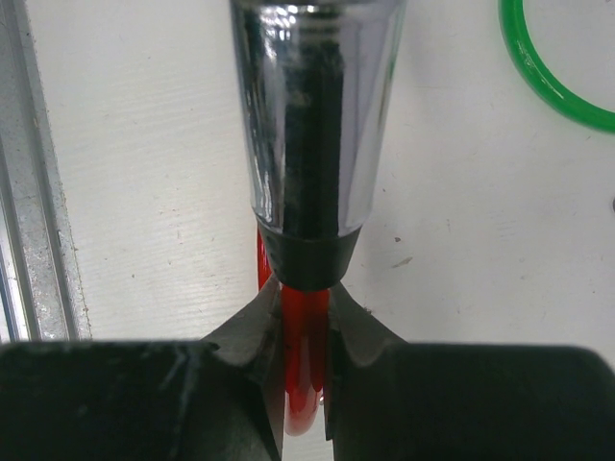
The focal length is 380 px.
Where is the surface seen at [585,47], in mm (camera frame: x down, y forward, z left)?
(-125, 249, -186)

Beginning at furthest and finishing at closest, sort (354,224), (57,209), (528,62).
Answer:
(57,209) > (528,62) > (354,224)

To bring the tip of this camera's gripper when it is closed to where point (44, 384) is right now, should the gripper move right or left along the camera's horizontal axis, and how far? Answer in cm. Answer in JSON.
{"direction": "left", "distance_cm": 2.2}

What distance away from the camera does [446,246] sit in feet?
0.85

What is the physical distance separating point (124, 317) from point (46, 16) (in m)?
0.22

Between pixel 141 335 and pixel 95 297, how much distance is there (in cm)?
4.4

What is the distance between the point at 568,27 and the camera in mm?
249

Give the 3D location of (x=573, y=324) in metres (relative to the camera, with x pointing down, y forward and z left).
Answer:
(0.063, 0.256, -0.183)

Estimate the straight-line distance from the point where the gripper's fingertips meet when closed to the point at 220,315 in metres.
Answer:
0.14

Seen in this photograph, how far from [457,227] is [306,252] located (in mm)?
205

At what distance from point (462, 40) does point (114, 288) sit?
0.30 meters

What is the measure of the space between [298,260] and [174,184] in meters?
0.21

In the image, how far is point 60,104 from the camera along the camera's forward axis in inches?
10.52

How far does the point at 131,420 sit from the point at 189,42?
0.930 ft

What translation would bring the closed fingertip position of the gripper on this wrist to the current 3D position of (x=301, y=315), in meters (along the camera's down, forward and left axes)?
(0.004, -0.052, 0.001)

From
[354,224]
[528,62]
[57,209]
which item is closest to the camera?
[354,224]

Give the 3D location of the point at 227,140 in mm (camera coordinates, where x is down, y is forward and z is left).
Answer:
(-65, 262, 57)

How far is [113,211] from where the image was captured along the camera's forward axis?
0.880ft

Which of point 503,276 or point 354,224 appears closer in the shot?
point 354,224

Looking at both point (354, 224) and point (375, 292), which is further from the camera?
point (375, 292)

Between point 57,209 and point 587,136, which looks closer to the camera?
point 587,136

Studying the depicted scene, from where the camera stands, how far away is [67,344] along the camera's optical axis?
1.37 inches

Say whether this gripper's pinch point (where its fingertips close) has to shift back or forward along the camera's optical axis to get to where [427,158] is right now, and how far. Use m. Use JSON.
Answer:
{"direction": "forward", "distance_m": 0.107}

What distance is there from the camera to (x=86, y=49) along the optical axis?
0.27 meters

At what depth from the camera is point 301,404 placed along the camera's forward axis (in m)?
0.12

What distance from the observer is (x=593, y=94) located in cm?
24.9

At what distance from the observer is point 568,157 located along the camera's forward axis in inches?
9.91
